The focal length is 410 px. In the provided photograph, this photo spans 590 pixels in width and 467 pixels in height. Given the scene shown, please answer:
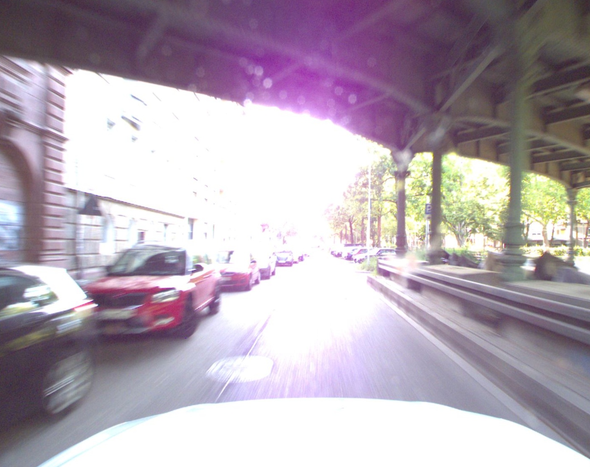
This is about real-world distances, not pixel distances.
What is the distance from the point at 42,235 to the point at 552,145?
17903 mm

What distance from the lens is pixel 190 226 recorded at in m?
28.7

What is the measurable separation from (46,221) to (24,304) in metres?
8.59

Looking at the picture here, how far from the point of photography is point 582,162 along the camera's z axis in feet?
66.5

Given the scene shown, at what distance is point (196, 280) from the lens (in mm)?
7657

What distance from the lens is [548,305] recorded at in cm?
404

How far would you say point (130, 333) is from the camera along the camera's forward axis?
6.25 meters

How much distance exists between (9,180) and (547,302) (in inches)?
468

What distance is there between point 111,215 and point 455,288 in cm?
1265

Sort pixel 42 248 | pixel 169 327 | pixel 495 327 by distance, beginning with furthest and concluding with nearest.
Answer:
1. pixel 42 248
2. pixel 169 327
3. pixel 495 327

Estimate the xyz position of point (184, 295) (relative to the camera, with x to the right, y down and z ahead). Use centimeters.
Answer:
(-178, 100, 670)

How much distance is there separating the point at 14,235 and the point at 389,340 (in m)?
9.87

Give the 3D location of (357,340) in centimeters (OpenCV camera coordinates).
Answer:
(104, 172, 664)

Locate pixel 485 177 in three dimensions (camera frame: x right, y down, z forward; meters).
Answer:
(14.23, -4.07, 30.29)

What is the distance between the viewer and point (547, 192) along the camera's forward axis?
165 ft

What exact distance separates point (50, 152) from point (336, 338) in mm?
9404

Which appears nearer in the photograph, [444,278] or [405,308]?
[444,278]

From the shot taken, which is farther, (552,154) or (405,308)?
(552,154)

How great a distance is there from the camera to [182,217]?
79.0 feet

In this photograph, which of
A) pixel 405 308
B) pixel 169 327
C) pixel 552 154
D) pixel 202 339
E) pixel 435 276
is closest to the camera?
pixel 169 327

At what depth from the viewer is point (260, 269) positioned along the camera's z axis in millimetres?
17194

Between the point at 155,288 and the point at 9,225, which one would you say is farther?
the point at 9,225

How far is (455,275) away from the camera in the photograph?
7157 mm
